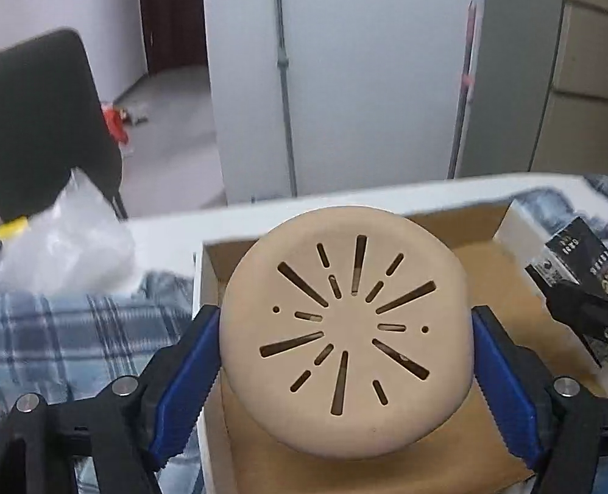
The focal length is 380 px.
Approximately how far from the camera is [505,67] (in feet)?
3.107

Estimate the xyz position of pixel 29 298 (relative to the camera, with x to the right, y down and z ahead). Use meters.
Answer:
(-0.171, 0.036, 0.185)

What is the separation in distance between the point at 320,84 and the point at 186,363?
124.1 cm

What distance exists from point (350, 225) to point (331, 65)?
1185mm

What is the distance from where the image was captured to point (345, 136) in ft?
4.301

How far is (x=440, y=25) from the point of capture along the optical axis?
3.448 feet

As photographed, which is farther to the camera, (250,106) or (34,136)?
(250,106)

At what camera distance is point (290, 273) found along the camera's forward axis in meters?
0.114

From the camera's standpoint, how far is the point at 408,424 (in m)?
0.092

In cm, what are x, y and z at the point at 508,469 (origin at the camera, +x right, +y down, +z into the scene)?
(10.5, 12.5, 15.5)

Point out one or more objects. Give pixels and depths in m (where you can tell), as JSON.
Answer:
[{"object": "long-handled mop", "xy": [281, 49], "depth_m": 1.077}, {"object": "open cardboard box", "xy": [511, 287], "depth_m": 0.252}, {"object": "crumpled clear plastic bag", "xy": [66, 238]}, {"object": "round tan cushion", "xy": [346, 335], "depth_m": 0.106}, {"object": "dark chair", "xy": [36, 122], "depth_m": 0.667}]

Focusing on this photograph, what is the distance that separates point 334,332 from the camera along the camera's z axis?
0.349ft

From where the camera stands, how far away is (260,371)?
0.102m

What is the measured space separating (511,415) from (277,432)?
0.062 meters

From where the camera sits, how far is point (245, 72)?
1143 millimetres

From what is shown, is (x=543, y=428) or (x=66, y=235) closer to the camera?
(x=543, y=428)

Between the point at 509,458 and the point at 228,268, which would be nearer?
the point at 509,458

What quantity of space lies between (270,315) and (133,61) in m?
3.852
